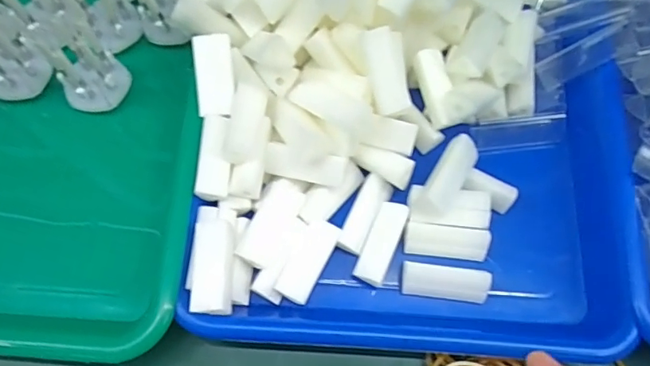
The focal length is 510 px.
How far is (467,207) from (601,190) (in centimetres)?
8.0

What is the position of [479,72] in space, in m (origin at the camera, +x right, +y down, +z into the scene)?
(0.088, -0.063, 0.291)

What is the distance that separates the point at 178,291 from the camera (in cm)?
25.7

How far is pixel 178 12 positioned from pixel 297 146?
9.7 centimetres

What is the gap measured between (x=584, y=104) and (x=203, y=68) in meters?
0.231

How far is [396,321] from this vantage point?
0.283 m

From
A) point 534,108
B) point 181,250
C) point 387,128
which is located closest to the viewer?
point 181,250

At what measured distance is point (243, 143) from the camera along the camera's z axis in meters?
0.270

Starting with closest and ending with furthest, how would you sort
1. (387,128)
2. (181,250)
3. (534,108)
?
(181,250) < (387,128) < (534,108)

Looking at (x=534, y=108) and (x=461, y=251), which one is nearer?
(x=461, y=251)

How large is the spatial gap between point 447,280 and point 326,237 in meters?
0.070

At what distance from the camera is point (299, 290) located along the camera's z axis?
0.268 metres

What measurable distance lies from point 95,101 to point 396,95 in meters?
0.181

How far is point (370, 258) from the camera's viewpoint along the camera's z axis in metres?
0.279

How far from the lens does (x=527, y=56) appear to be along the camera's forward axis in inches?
12.22

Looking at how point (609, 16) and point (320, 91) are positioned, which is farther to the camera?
point (609, 16)

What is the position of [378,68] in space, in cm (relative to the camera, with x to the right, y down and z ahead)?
(2.9, -6.2, 27.5)

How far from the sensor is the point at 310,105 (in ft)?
0.914

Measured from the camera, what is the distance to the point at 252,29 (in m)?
0.292

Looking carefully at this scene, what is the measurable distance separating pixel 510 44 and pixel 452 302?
16.2 centimetres

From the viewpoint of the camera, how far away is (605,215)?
0.941 feet

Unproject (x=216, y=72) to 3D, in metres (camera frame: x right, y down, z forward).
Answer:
(-0.061, -0.062, 0.286)

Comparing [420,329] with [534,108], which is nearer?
[420,329]
